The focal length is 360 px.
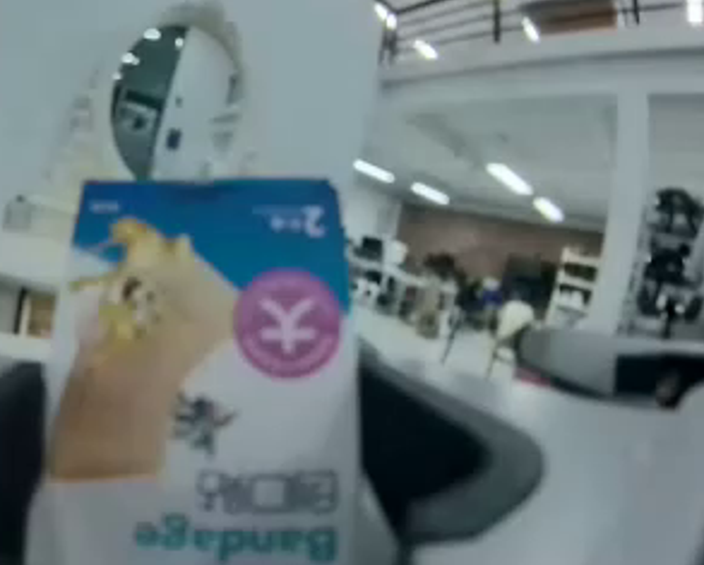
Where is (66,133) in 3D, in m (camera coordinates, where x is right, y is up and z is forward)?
(-0.754, 0.387, 0.709)

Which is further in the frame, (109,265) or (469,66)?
(469,66)

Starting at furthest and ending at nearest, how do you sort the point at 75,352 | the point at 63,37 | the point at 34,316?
1. the point at 63,37
2. the point at 34,316
3. the point at 75,352

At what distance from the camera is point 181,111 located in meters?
0.943

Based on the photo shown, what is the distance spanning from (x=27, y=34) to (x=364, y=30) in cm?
138.1

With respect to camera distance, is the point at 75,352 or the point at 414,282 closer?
the point at 75,352

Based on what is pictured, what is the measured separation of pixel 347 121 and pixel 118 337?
1.556 meters

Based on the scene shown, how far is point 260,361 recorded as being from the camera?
8.9cm

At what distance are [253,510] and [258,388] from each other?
1.11 inches

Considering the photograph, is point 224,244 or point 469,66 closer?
point 224,244

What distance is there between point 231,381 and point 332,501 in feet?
0.120

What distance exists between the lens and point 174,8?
2.536 feet

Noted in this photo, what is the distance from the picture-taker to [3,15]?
0.465 meters

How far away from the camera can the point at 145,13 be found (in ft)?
2.451

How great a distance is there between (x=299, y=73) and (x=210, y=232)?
4.477ft

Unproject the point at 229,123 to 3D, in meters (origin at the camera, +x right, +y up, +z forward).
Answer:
(-0.381, 0.523, 1.078)

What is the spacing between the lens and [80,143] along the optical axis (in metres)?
0.730

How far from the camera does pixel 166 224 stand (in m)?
0.087

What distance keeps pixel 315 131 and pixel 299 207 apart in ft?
4.508

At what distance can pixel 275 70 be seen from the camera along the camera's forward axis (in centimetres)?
113.6

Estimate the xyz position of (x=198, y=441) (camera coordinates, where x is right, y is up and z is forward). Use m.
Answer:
(-0.032, -0.038, 0.079)

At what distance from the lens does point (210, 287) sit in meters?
0.089

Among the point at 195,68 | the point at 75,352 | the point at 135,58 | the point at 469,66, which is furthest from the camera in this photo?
the point at 469,66
